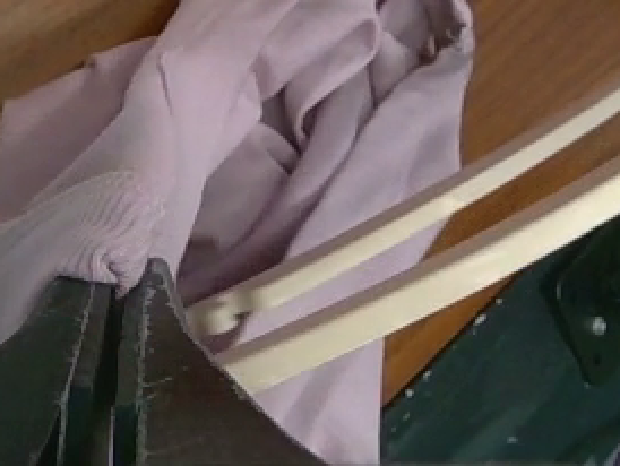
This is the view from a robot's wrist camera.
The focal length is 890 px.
(1) Which is nearest the camera out of point (426, 48) and point (455, 329)? Tell me briefly.
Solution: Closer: point (426, 48)
(2) Kindly provide the distance between point (132, 428) and point (478, 263). I need it in centimeters. Tell me briefly.
Solution: It's about 11.2 cm.
(3) camera to point (132, 428) distance pls
I need it in centimeters. Tell me briefly.
Solution: Roughly 7.8 cm from the viewpoint.
(4) How far does the camera sit from point (494, 252) (centimeters)? Tell me briefly.
Solution: Roughly 18.1 cm.
(5) the camera and point (603, 408) more than 110 cm apart?
Solution: no
